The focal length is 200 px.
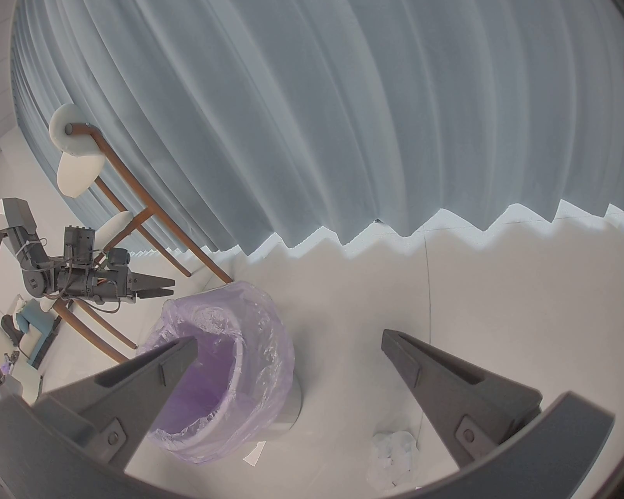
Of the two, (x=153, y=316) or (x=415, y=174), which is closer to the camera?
(x=415, y=174)

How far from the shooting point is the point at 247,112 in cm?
42.4

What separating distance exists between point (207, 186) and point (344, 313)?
0.547m

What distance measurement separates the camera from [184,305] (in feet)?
0.917

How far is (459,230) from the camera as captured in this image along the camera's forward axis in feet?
1.527

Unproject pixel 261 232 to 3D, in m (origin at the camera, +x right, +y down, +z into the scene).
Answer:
(-0.191, -0.064, 0.751)

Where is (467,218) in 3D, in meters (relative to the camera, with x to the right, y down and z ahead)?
(0.411, -0.075, 0.459)

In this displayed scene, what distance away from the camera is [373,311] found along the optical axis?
43.7cm

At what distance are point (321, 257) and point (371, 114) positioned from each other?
0.411 m

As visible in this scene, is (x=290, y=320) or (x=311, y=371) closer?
(x=311, y=371)

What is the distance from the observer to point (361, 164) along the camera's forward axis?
1.529 feet

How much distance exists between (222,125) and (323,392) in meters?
0.638

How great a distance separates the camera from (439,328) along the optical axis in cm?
35.1

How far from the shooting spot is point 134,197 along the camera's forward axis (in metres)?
0.820

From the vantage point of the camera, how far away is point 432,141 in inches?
15.05

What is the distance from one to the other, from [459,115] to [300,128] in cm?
32.3

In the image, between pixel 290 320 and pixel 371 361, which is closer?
pixel 371 361

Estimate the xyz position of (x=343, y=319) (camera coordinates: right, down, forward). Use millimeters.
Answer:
(74, 161, 453)

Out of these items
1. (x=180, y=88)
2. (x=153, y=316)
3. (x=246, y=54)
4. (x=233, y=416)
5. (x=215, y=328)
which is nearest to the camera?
(x=233, y=416)

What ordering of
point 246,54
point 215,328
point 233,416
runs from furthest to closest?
point 246,54
point 215,328
point 233,416

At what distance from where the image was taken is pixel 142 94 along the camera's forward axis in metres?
0.353

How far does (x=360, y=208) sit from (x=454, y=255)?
26.5 centimetres

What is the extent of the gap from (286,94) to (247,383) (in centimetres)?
46.7
